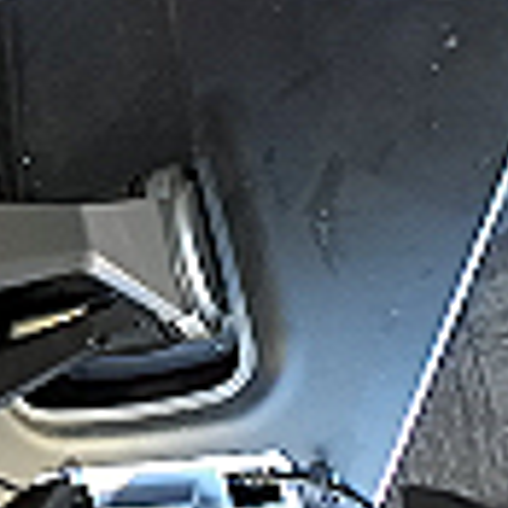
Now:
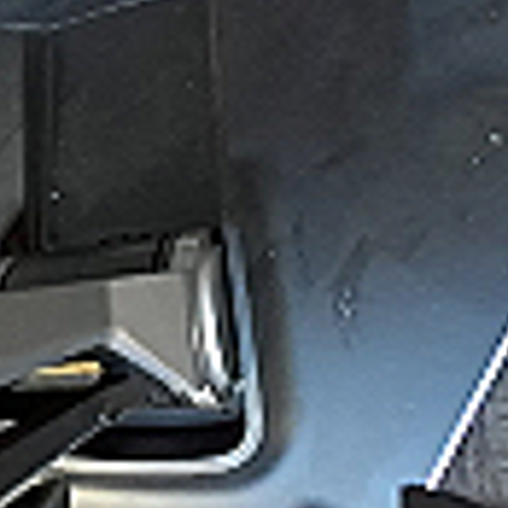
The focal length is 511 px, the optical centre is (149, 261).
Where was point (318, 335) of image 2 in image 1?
[299, 258]
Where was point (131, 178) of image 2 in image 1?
[100, 131]
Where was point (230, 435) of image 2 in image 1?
[224, 367]
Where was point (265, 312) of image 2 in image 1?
[245, 242]
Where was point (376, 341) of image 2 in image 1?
[356, 255]
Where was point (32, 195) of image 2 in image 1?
[4, 164]
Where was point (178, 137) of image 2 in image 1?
[142, 84]
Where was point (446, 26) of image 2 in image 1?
out of view
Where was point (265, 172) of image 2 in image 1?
[231, 105]
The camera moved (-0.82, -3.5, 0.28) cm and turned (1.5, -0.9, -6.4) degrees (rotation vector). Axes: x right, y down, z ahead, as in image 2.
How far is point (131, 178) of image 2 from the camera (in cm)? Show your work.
Same point in image 1: (100, 131)
Lens distortion: small
Corrected for the turn = (100, 131) rotated by (-1.5, 0.9, 6.4) degrees = (122, 141)
Shift in y = 141 - 178 = -37 px
Pixels from centre = 141 - 261 = -120 px
Depth = (focal length × move down - pixels from centre × move ahead) / shift = (511 × (-3.5) - (-120) × 0.28) / (-37) = (-1788.5 - (-33.6)) / (-37) = -1754.9 / (-37) = 47.4 cm
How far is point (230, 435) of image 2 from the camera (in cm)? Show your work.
Same point in image 1: (224, 367)
Lens distortion: small
Corrected for the turn = (224, 367) rotated by (-1.5, 0.9, 6.4) degrees = (220, 389)
Shift in y = 389 - 435 = -46 px
Pixels from centre = 389 - 261 = 128 px
Depth = (focal length × move down - pixels from centre × move ahead) / shift = (511 × (-3.5) - 128 × 0.28) / (-46) = (-1788.5 - 35.84) / (-46) = -1824.34 / (-46) = 39.7 cm
